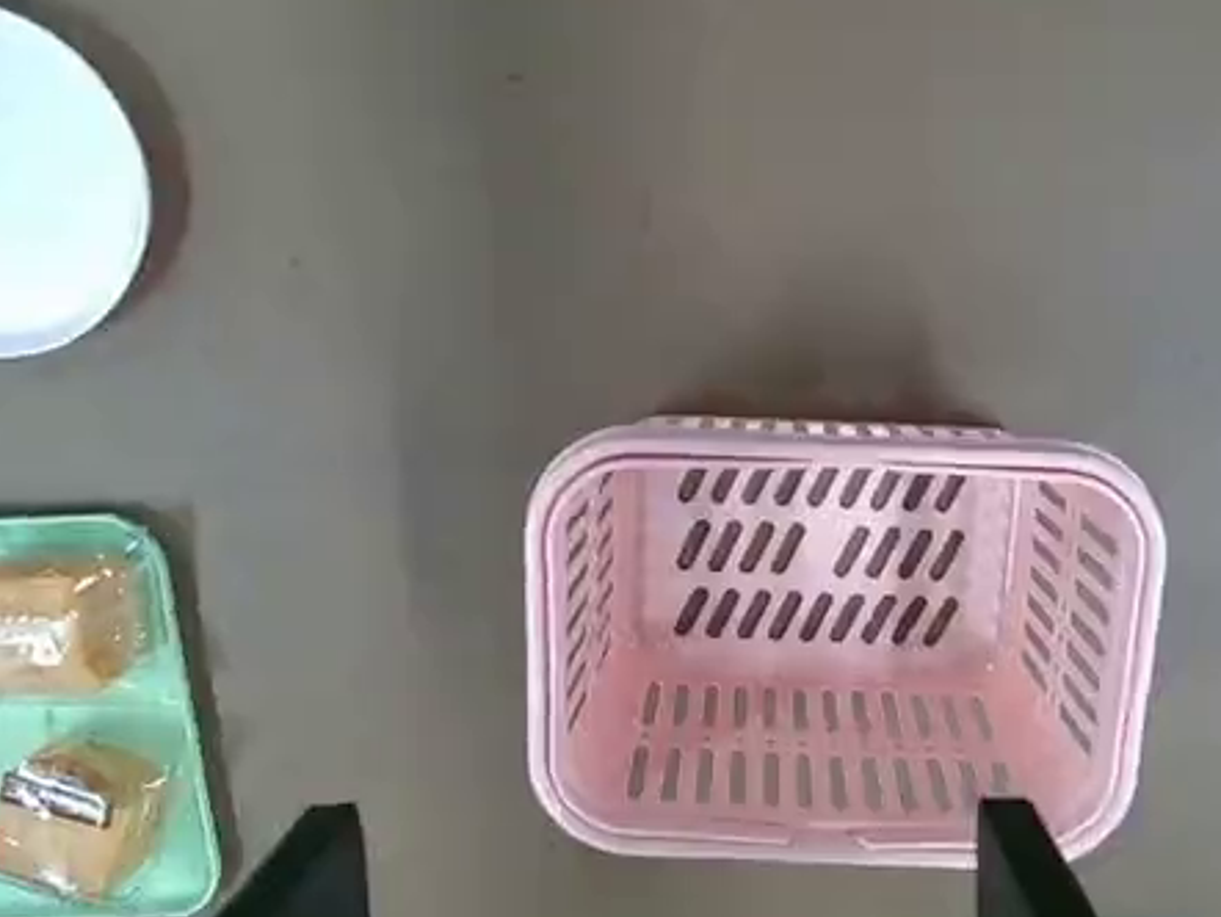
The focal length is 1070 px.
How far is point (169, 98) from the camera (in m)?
0.568
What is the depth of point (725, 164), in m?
0.568
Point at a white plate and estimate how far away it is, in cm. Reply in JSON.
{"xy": [1, 191], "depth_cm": 57.8}
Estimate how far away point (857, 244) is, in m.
0.576
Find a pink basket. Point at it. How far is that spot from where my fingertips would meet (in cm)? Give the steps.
Where the fingertips would meet: pixel (679, 807), depth: about 15.6 cm
Pink basket: pixel (810, 636), depth: about 63.0 cm
Forward = object depth - fingertip depth = 63.0 - 15.6 = 47.4 cm
Right of the fingertips: about 5.1 cm
Down from the fingertips: about 6.5 cm
Distance = sqrt(forward^2 + right^2 + down^2) = sqrt(47.4^2 + 5.1^2 + 6.5^2) = 48.1 cm
